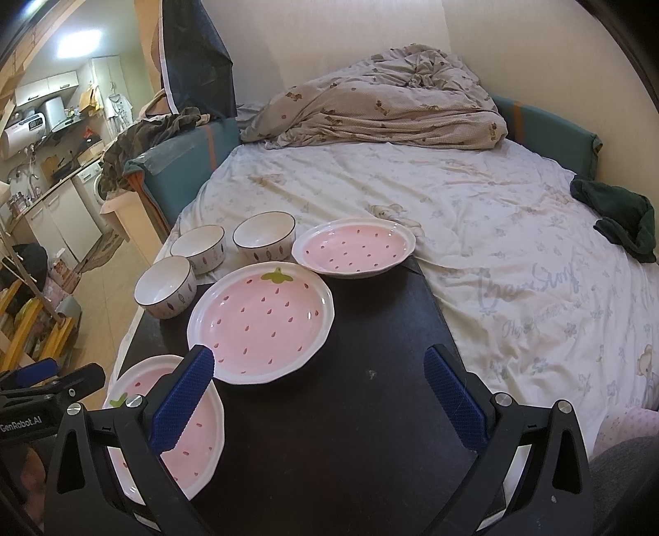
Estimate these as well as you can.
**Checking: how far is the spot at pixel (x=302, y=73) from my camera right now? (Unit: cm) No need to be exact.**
The spot at pixel (x=302, y=73) sits about 124 centimetres away.

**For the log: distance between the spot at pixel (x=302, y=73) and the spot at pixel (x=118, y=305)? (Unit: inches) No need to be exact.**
Looks like 71 inches.

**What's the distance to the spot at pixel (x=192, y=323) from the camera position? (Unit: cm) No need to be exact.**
Depth: 31 centimetres.

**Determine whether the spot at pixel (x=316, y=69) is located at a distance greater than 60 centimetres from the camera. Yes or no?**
Yes.

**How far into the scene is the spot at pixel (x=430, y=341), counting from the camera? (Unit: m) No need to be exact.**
That's 0.28 metres.

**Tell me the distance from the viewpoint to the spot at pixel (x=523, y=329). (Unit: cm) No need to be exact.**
Close to 24 centimetres.

